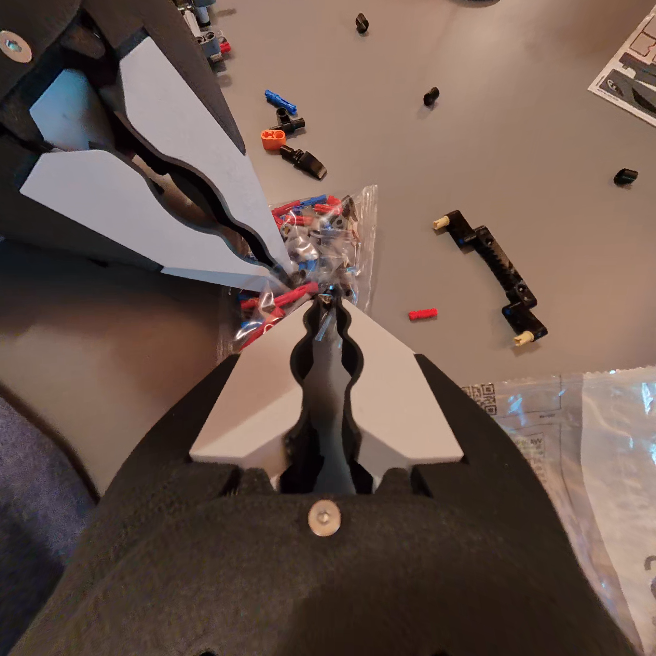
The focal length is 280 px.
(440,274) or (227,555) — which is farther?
(440,274)

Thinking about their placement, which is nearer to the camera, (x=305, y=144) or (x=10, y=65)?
(x=10, y=65)

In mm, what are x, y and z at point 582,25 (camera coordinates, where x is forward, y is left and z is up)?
(212, -196, 234)

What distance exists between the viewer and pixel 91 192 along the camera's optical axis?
0.09m

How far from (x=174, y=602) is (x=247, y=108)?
9.59 inches

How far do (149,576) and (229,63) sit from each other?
279 mm

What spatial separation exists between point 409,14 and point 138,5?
228 millimetres

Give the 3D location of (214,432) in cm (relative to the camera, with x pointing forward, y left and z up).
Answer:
(6.8, 2.8, -2.6)

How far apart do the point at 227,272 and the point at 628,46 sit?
340mm

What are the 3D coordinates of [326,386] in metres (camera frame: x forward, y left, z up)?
(0.146, 0.001, -0.031)

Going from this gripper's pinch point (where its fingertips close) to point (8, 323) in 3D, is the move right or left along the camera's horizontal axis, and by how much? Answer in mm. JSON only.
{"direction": "left", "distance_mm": 175}

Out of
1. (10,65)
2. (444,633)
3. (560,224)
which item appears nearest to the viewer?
(444,633)

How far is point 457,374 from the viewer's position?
0.15 metres

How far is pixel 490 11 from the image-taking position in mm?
214

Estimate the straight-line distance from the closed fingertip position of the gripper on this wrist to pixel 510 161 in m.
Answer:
0.16

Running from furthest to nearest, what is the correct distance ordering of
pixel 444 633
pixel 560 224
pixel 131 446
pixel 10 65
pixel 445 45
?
pixel 445 45, pixel 560 224, pixel 131 446, pixel 10 65, pixel 444 633

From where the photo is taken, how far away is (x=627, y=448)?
5.02 inches

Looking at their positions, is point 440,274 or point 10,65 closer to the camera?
point 10,65

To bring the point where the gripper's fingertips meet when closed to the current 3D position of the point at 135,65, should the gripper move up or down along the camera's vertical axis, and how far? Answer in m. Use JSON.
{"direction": "up", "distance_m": 0.067}

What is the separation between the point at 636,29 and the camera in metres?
0.21

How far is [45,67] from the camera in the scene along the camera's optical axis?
7.7 cm

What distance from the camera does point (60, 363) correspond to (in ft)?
0.48

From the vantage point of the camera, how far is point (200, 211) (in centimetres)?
16.7

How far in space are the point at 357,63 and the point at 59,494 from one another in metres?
0.31

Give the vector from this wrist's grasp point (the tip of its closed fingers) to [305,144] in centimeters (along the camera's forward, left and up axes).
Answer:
(3.0, 1.5, 10.7)

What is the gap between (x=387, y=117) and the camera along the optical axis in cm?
18.9

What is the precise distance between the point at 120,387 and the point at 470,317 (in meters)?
0.19
